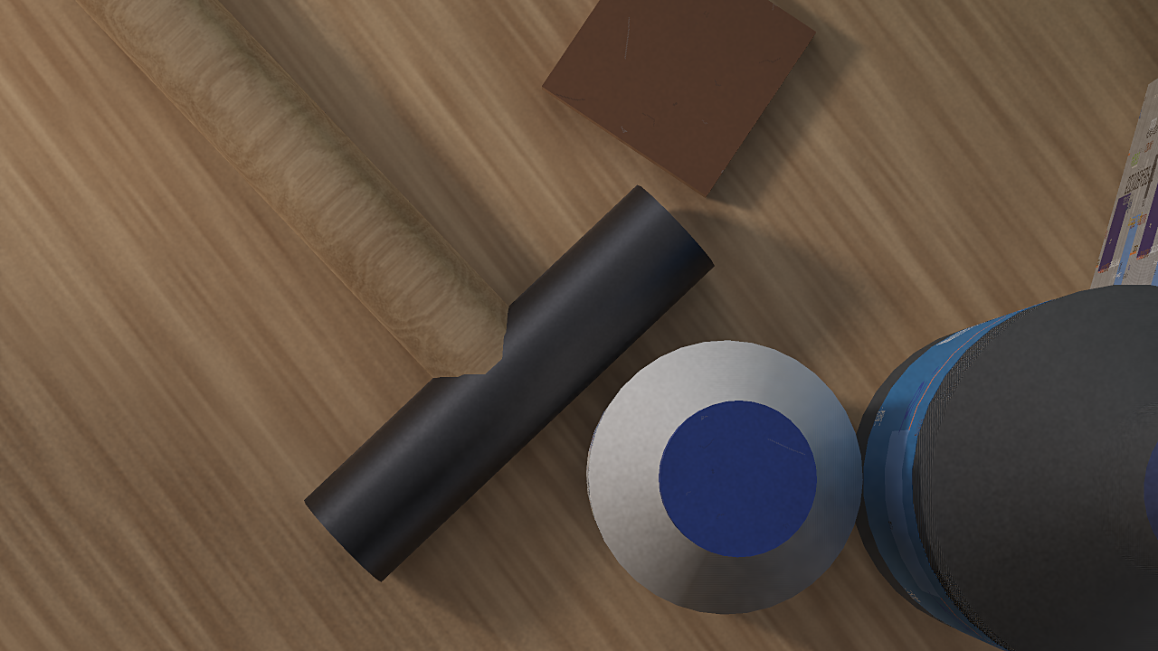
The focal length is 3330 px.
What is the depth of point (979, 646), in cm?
80.9
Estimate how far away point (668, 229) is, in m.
0.79
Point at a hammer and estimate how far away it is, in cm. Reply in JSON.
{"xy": [411, 280], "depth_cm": 78.7}
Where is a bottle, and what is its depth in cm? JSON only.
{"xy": [725, 476], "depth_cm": 63.8}
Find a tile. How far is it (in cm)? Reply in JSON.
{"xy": [679, 77], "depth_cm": 80.8}
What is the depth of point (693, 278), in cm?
79.4
